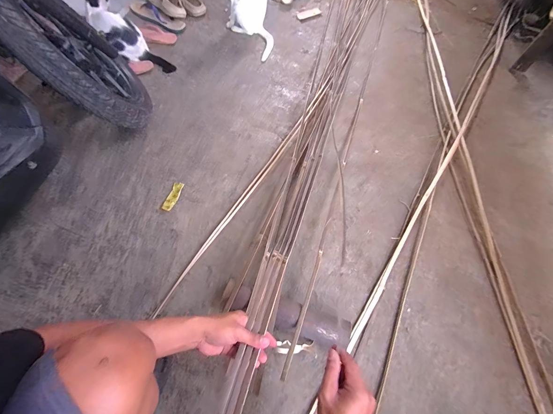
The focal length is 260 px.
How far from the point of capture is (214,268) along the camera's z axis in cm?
72.9

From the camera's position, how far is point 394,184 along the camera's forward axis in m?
0.93

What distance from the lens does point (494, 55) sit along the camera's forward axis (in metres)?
1.32

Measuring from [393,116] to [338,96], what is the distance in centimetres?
26.3

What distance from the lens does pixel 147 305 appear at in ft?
2.20

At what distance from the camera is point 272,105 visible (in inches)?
42.28

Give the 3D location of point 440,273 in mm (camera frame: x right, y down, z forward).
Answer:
(475, 193, 779)

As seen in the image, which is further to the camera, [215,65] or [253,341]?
[215,65]

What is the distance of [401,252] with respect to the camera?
2.596ft

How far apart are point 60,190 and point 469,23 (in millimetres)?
2101

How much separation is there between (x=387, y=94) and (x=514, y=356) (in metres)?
0.99

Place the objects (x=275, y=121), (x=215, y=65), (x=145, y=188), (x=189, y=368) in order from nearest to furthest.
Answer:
1. (x=189, y=368)
2. (x=145, y=188)
3. (x=275, y=121)
4. (x=215, y=65)

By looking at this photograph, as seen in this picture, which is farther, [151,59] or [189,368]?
[151,59]

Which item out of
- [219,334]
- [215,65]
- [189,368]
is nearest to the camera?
[219,334]

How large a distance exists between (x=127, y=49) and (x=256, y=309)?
3.712 feet

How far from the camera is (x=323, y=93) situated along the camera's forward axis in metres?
1.09

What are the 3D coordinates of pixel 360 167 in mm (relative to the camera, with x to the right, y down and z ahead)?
(297, -144, 941)

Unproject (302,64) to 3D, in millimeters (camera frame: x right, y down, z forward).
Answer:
(119, -669, 1216)

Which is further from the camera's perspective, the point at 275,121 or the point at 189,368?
the point at 275,121

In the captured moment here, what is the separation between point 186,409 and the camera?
58.1 cm

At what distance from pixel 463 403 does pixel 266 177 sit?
77.3 centimetres

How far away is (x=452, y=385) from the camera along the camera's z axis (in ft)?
2.11

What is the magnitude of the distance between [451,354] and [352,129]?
0.77 metres
